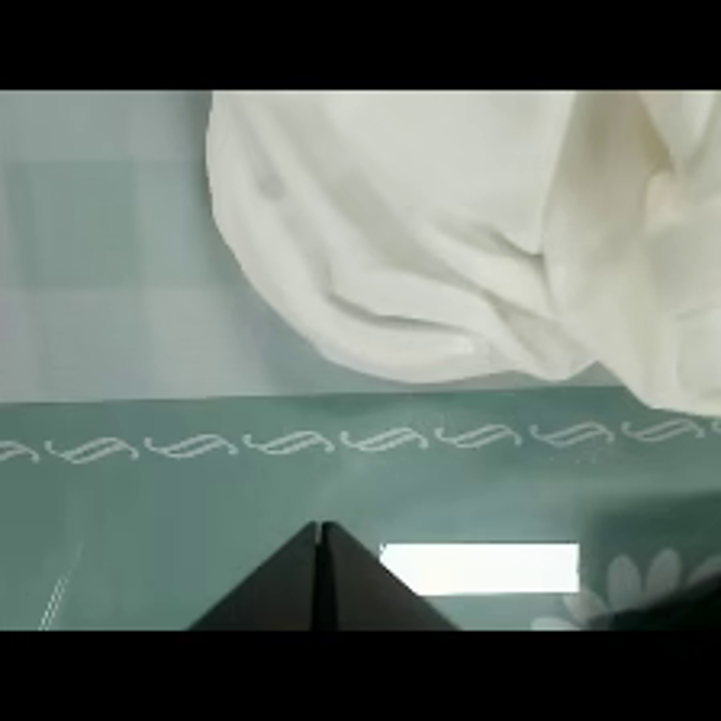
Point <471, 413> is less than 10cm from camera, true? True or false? false
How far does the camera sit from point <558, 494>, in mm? 292mm from the camera.
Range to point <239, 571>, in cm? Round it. It's 30cm away.
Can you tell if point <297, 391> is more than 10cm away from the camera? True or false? true
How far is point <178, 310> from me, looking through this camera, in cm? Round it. It's roughly 25cm from the lens.
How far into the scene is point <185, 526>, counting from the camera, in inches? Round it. Looks like 11in.
